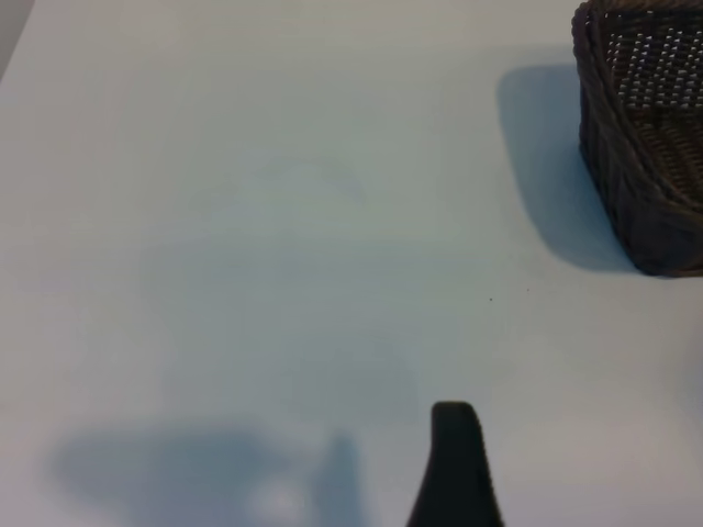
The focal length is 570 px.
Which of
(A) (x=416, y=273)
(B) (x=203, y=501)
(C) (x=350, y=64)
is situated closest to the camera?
(B) (x=203, y=501)

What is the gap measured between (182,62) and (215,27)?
44 mm

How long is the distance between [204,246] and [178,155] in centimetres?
7.3

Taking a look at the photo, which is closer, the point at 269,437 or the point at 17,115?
the point at 269,437

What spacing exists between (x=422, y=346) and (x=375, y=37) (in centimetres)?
25.4

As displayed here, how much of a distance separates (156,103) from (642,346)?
0.332 metres

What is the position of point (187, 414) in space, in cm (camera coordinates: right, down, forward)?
(-8.1, 7.8, 27.0)

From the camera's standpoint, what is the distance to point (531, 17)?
45.6 centimetres

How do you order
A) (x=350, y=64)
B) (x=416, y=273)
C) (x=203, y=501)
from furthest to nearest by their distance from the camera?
1. (x=350, y=64)
2. (x=416, y=273)
3. (x=203, y=501)

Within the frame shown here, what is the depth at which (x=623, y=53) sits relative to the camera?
36.6 centimetres

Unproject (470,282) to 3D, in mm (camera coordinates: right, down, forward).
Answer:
(63, 19, 317)

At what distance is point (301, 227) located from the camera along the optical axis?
0.333 meters

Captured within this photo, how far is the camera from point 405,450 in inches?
10.44

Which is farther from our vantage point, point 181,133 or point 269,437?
point 181,133

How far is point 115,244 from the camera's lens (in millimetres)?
321

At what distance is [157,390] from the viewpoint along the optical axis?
0.276m

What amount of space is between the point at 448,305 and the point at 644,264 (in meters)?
0.114

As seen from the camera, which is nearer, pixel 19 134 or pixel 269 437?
pixel 269 437

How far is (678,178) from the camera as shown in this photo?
366 mm

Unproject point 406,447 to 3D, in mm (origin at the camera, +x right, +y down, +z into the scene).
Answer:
(23, 93, 266)

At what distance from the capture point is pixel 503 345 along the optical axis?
0.297m

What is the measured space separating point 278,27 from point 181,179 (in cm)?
15.9

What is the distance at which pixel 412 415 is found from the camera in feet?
0.900
